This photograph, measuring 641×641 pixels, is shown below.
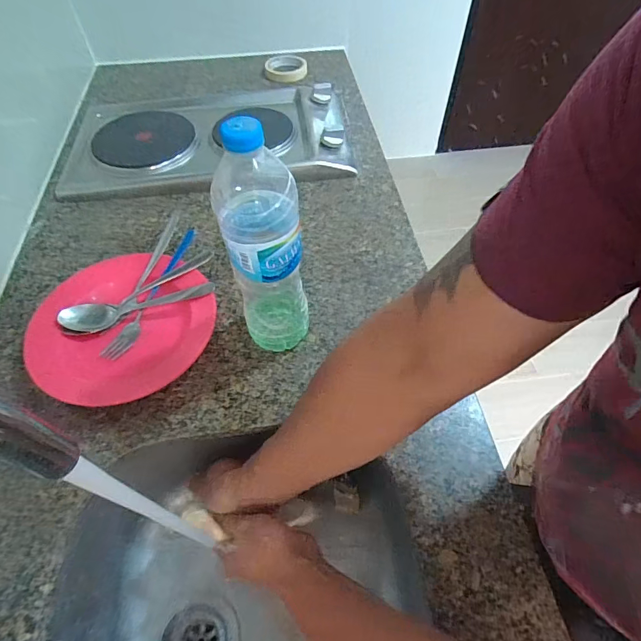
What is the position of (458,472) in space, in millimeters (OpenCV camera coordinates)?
(143, 157, 421)

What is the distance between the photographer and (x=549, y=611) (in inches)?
13.80

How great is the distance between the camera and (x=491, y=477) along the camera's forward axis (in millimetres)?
417

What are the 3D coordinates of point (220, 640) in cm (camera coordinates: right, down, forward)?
(-13.1, 42.1, 53.4)

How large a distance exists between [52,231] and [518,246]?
0.66 meters

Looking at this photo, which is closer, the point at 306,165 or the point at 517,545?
the point at 517,545

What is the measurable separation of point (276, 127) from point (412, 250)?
13.96 inches

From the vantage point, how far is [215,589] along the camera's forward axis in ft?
1.79

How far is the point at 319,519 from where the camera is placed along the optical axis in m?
0.57

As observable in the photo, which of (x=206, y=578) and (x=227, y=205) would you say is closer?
(x=227, y=205)

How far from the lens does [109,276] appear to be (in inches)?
20.81

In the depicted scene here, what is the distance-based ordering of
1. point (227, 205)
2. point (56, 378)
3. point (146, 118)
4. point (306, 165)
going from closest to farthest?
point (227, 205) < point (56, 378) < point (306, 165) < point (146, 118)

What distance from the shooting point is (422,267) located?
583 mm

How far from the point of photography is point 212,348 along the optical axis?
506 millimetres

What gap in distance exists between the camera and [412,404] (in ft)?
1.05

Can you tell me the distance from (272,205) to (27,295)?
1.355ft

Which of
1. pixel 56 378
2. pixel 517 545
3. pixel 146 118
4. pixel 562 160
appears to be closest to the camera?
pixel 562 160

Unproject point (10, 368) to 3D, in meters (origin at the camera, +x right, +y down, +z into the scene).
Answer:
(-0.371, 0.058, 0.486)

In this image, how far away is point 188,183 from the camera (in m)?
0.67

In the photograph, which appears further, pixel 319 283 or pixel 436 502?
pixel 319 283

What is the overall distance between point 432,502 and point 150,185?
0.62 metres

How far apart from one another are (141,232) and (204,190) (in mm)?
126

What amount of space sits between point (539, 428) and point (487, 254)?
0.46 m
